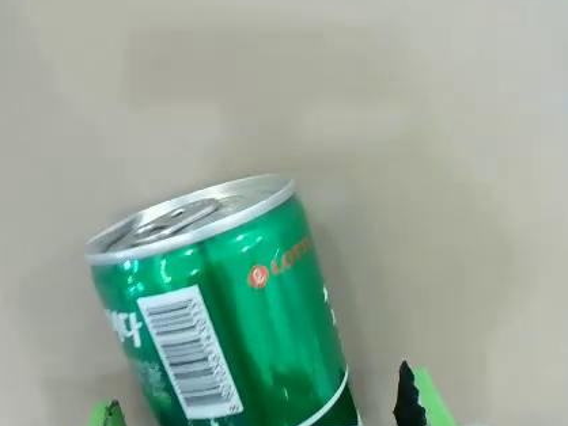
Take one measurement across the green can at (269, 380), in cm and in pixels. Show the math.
True size ≈ 4.9 cm
Endpoints: (153, 413), (346, 359)
Size in the image = sqrt((346 - 153)^2 + (413 - 359)^2) = 200 px
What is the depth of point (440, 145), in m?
0.14
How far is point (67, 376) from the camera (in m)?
0.16
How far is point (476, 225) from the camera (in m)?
0.14
